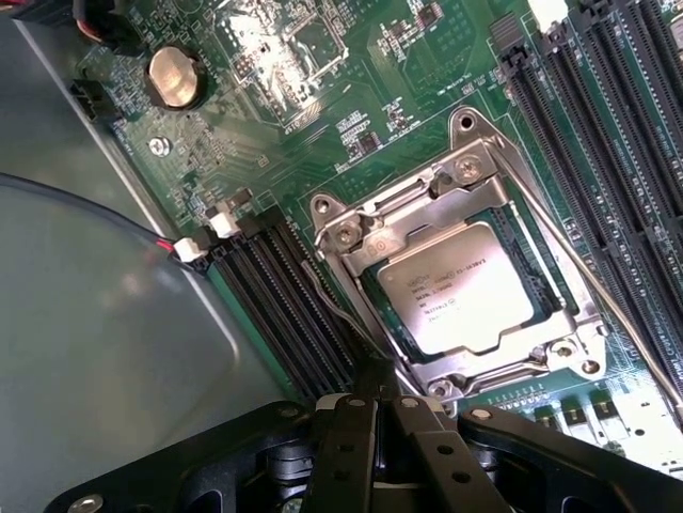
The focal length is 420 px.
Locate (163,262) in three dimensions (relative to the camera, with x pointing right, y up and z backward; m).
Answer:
(-0.071, 0.000, -0.169)

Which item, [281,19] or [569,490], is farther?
[281,19]

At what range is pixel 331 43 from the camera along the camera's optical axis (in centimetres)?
13.5

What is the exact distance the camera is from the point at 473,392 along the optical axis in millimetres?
159

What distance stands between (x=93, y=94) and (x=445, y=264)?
0.483 feet

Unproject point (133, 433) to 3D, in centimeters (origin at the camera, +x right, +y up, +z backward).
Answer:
(-6.5, -5.4, -13.0)

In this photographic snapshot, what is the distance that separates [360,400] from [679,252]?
0.10 metres

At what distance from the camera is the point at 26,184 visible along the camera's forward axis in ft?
0.43

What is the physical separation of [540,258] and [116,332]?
142mm

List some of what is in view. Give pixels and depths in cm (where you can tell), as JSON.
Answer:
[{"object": "cpu", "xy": [457, 289], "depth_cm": 14.3}, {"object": "thin wire lever", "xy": [598, 289]}, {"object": "round silver coin battery", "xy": [174, 76], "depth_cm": 14.9}, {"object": "glossy green motherboard", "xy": [353, 118], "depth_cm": 14.1}]

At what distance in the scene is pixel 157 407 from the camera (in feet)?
0.46

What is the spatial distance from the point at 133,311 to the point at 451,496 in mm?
123

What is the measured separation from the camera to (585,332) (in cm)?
14.1

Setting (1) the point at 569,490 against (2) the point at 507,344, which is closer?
(1) the point at 569,490

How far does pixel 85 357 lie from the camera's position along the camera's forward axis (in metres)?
0.13

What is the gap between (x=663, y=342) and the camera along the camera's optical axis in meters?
0.14

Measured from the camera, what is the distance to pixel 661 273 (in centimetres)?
12.7

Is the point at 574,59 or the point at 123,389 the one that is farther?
the point at 123,389
